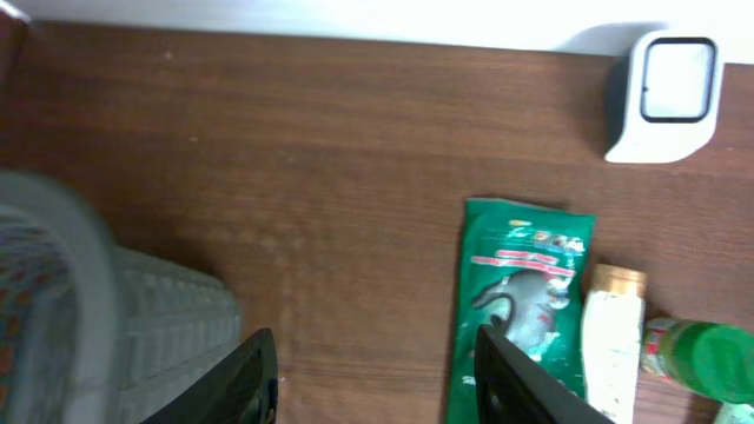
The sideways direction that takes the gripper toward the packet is right.
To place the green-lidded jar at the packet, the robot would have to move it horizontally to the left in the image.
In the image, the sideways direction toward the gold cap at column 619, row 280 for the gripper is right.
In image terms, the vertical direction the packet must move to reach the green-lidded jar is down.
